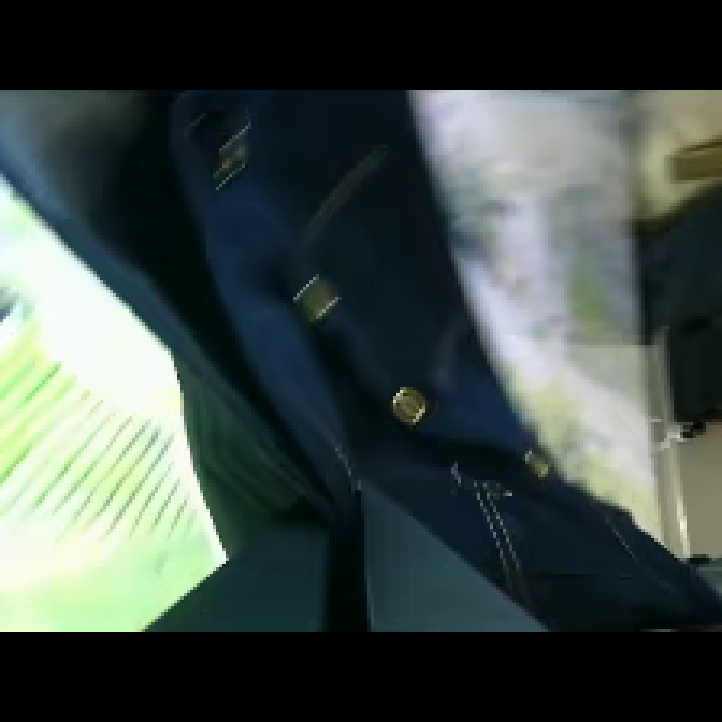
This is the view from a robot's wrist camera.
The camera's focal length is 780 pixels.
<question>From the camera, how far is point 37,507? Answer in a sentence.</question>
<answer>Seen from the camera, point 37,507 lies at a depth of 292 millimetres.</answer>
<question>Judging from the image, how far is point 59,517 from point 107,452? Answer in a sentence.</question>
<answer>The estimated distance from point 107,452 to point 59,517 is 34 millimetres.</answer>
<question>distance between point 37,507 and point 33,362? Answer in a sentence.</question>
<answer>The vector from point 37,507 to point 33,362 has a length of 56 millimetres.</answer>
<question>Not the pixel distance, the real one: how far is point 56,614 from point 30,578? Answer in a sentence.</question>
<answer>Taking depth into account, point 56,614 and point 30,578 are 17 millimetres apart.</answer>
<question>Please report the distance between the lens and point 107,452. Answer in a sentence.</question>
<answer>The picture puts point 107,452 at a depth of 320 millimetres.</answer>
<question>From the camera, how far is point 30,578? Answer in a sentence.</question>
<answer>Measured from the camera, point 30,578 is 285 millimetres away.</answer>
